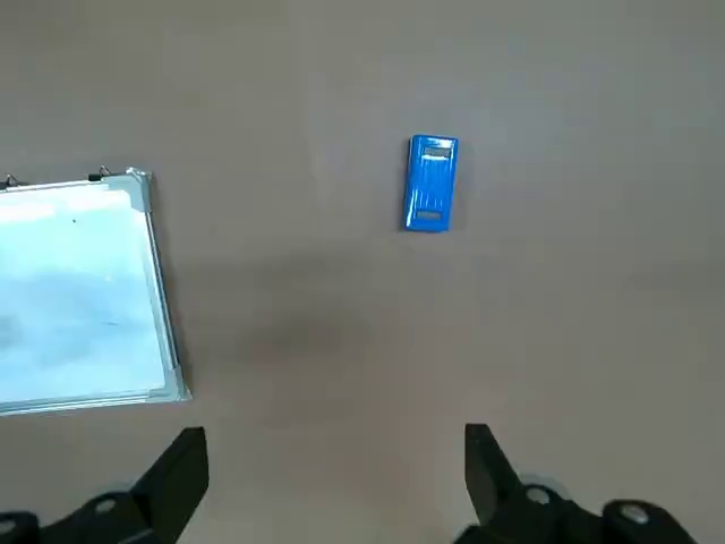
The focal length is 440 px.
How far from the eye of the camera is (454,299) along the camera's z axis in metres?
0.564

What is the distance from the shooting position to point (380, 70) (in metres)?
0.514

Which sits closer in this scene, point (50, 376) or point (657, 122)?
point (657, 122)

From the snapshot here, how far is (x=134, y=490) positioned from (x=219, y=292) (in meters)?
0.478

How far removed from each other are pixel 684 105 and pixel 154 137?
63.7 cm

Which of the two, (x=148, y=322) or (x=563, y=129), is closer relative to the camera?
(x=563, y=129)

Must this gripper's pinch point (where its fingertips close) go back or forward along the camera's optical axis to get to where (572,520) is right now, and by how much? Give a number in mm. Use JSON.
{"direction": "back", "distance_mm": 64}

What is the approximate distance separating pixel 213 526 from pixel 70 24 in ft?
2.222

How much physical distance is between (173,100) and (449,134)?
13.06 inches

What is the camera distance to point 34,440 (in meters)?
0.603

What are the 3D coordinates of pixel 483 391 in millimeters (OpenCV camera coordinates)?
(160, 158, 588)

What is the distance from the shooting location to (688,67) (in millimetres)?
511

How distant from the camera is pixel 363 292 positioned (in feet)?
1.848

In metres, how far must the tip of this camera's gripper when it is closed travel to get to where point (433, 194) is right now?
0.394

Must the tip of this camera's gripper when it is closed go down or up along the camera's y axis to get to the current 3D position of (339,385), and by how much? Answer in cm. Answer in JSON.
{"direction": "down", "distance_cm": 9.5}

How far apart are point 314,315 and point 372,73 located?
30.4cm

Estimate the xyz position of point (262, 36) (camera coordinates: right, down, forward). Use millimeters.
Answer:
(-118, -276, 507)

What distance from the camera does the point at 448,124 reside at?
524 millimetres

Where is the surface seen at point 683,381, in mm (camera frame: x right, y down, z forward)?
(429, 144, 583)

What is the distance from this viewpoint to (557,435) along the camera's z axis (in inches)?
23.59

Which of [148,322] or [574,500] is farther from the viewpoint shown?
[574,500]

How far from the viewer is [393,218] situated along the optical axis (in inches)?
21.48

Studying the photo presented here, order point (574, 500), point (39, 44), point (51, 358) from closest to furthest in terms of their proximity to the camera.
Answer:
point (39, 44) → point (51, 358) → point (574, 500)

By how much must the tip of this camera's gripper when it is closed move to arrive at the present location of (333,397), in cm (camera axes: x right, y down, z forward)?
(-3.2, 11.1, 43.5)

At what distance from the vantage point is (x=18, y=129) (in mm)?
527

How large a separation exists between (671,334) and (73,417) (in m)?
0.811

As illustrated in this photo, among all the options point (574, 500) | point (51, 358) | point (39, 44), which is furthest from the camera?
point (574, 500)
